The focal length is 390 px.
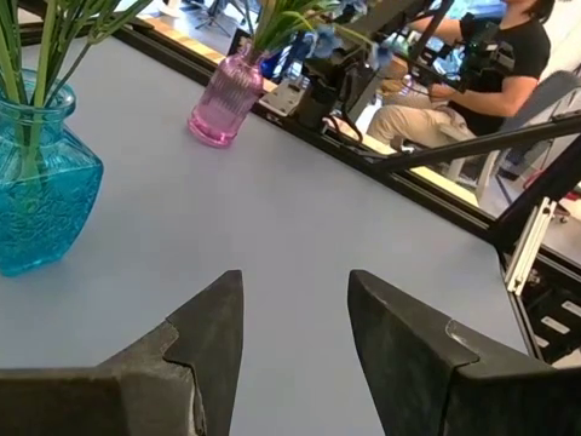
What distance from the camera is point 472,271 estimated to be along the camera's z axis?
0.554 m

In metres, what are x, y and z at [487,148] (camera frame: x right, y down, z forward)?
(0.279, -0.099, 0.582)

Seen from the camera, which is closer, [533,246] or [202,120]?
[202,120]

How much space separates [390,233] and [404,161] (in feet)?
0.480

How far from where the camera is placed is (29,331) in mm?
231

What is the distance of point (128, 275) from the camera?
0.973ft

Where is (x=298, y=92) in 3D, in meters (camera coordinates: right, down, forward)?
(0.012, -0.221, 0.696)

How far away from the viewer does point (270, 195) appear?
47.4 cm

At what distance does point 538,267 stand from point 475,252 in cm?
12.8

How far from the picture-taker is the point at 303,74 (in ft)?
2.048

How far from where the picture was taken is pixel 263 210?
0.445m

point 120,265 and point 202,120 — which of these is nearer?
point 120,265

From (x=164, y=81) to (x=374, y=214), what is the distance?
36.8 cm

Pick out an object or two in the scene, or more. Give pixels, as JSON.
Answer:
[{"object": "seated person", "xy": [475, 73]}]

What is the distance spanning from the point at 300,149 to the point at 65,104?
1.404 ft

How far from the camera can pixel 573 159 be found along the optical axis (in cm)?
57.2

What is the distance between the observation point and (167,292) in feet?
0.991

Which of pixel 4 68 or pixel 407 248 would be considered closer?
pixel 4 68
